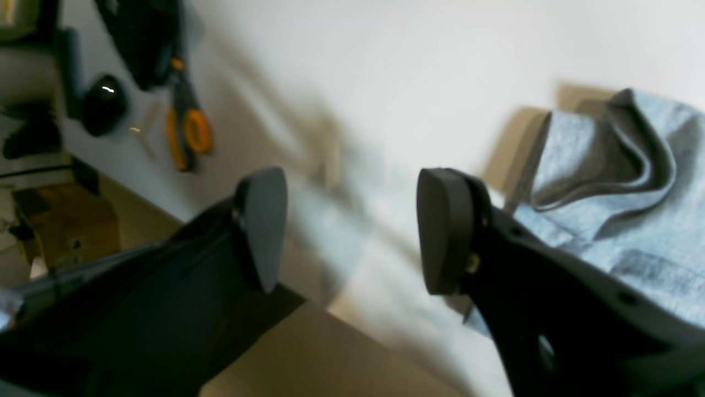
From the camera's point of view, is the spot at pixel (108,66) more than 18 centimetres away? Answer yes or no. Yes.
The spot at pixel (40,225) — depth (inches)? Estimated at 70.7 inches.
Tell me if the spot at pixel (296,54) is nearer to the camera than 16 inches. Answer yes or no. Yes.
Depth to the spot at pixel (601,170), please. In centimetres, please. Roughly 16.1 centimetres.
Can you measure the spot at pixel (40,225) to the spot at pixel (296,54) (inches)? Just about 96.7 inches.
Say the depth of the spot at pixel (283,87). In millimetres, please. 266 millimetres from the camera.
